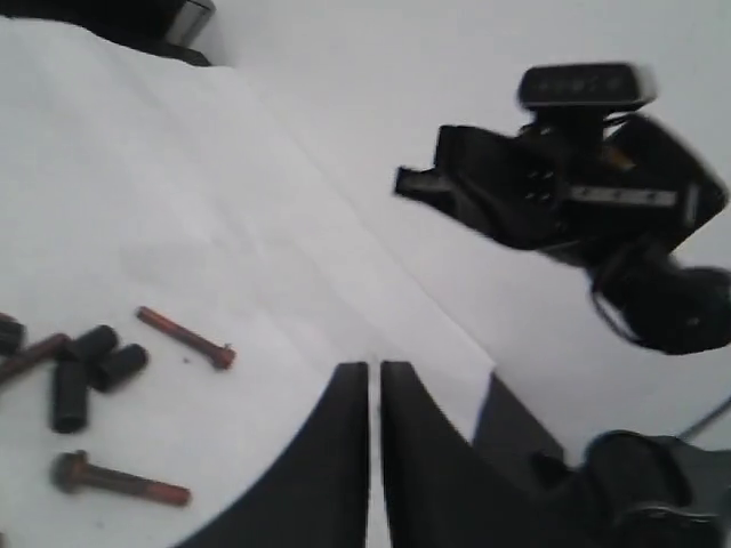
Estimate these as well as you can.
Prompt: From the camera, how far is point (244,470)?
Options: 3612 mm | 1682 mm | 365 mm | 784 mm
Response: 365 mm

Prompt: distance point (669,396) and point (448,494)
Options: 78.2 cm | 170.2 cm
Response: 78.2 cm

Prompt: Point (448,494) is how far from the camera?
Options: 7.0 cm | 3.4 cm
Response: 7.0 cm

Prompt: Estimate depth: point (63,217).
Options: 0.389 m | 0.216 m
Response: 0.389 m

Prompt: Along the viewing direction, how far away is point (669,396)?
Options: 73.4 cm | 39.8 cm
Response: 73.4 cm

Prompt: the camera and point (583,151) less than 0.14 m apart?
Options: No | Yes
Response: No

